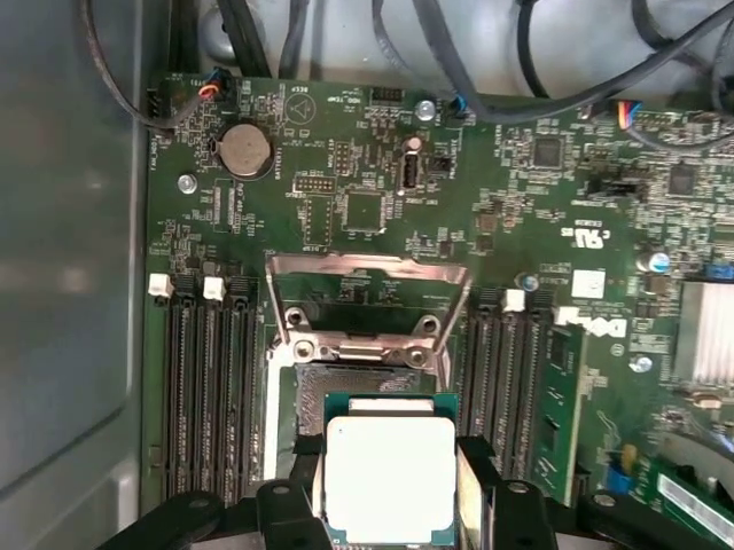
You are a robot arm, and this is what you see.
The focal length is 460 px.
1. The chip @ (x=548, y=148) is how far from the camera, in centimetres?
approx. 19.0 cm
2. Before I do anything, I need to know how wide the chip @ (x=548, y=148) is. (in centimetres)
approx. 1.2 cm
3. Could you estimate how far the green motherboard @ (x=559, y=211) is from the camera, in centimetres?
approx. 19.2 cm
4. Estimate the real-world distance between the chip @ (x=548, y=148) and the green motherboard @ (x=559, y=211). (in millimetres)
approx. 27 mm
